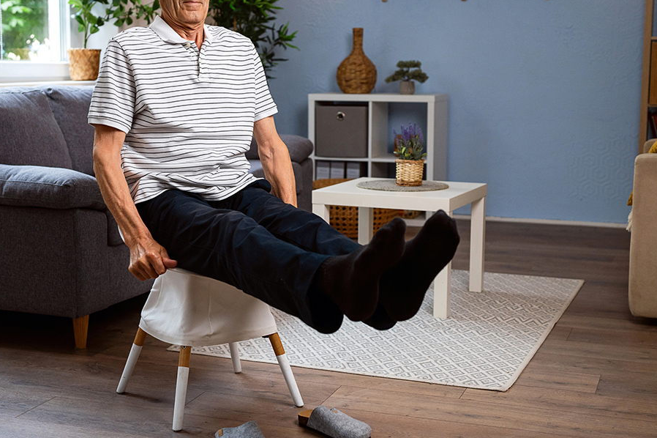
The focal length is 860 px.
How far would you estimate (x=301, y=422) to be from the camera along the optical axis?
2060 mm

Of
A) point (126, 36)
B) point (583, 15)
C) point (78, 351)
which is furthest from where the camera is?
point (583, 15)

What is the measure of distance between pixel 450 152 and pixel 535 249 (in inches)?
43.1

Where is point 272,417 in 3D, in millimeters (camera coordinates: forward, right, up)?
(2116, -138, -486)

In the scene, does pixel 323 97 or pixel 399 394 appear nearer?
pixel 399 394

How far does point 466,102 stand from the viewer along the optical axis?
16.7 ft

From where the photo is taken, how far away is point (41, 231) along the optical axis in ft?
8.42

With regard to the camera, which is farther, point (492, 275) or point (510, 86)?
point (510, 86)

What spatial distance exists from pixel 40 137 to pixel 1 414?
127 centimetres

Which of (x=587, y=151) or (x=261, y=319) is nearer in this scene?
(x=261, y=319)

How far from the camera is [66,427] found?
6.65 feet

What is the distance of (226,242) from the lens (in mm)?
1772

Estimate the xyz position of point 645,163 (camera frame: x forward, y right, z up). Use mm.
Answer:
(2852, 1038, 182)

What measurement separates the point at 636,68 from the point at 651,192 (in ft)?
6.92

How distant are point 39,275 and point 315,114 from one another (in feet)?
8.66

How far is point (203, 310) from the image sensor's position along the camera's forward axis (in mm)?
2008

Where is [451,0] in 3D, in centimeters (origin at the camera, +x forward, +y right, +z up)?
(501, 71, 127)

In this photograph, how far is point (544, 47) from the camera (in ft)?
16.0

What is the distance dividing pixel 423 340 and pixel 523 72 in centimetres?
262

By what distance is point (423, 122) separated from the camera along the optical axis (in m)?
5.10

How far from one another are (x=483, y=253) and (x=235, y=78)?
1.55m

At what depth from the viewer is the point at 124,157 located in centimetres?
203

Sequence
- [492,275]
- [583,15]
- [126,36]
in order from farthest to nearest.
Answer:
[583,15], [492,275], [126,36]
